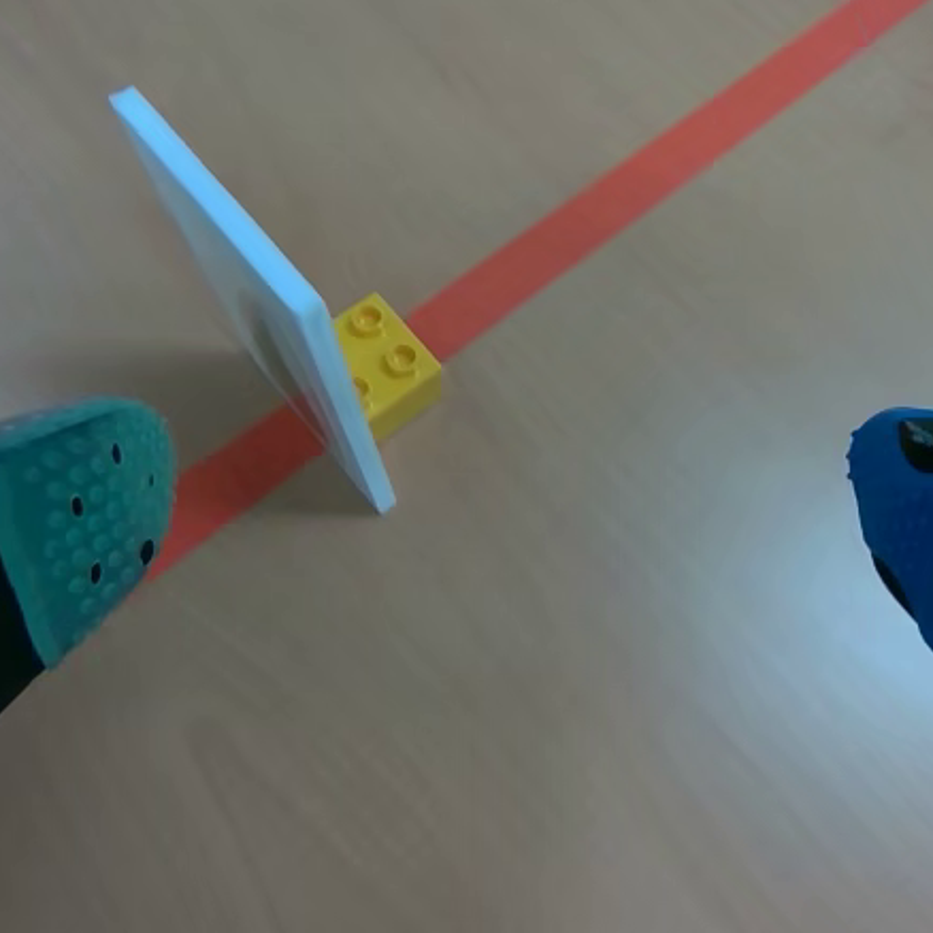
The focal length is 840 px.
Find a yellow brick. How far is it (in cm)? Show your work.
Location: (395, 373)
Edge pixels: (348, 311), (416, 414)
Size in the image = √((416 - 348)² + (414 - 311)²) = 123 px
True size ≈ 3.6 cm
Depth = focal length × true size / size in the image = 840 × 3.6 / 123 = 24.6 cm
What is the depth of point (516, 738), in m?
0.228
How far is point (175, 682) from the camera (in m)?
0.224
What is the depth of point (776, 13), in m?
0.323
